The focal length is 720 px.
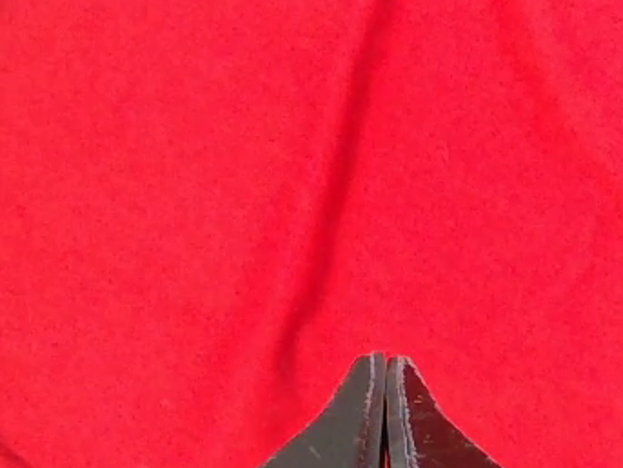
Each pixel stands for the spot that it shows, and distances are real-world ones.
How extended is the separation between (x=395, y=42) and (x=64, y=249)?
0.18 m

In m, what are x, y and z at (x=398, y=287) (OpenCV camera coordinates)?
(0.039, 0.024, 0.312)

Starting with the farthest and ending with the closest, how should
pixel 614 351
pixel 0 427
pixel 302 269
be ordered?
pixel 0 427, pixel 302 269, pixel 614 351

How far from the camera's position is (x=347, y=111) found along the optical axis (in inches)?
12.55

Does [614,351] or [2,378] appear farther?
[2,378]

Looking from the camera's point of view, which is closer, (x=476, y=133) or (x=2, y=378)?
(x=476, y=133)

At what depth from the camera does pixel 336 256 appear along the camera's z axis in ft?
1.05

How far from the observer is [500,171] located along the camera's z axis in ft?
0.99

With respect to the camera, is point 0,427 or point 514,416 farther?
point 0,427

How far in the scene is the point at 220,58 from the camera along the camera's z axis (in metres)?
0.33

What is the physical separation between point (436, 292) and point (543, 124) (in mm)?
85

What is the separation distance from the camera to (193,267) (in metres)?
0.34

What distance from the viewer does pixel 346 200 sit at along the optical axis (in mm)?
318

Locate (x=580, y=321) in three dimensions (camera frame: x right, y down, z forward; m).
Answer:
(0.114, 0.037, 0.292)

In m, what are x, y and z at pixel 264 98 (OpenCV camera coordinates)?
(-0.020, -0.060, 0.329)

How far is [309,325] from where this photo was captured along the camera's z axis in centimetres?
32.2

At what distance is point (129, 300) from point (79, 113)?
0.09 meters

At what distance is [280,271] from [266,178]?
4.2 centimetres

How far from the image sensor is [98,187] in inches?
13.71

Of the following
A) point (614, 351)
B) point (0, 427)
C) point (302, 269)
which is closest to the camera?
point (614, 351)

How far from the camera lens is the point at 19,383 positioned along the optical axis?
0.36 m

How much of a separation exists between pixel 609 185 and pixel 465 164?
2.41 inches
